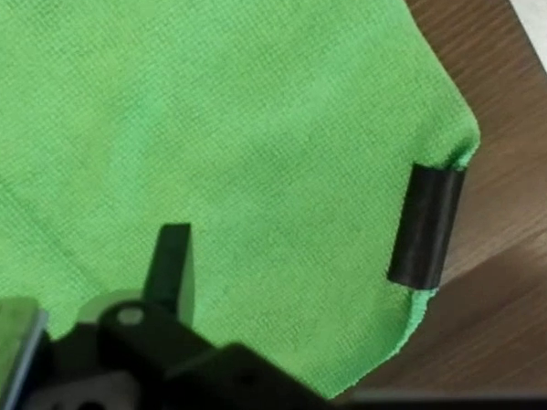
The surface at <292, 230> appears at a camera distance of 10 inches.
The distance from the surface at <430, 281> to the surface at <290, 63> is 4 inches.
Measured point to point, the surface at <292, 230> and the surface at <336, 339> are 2 inches apart.
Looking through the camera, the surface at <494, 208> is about 10 inches away.
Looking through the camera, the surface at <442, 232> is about 10 inches away.
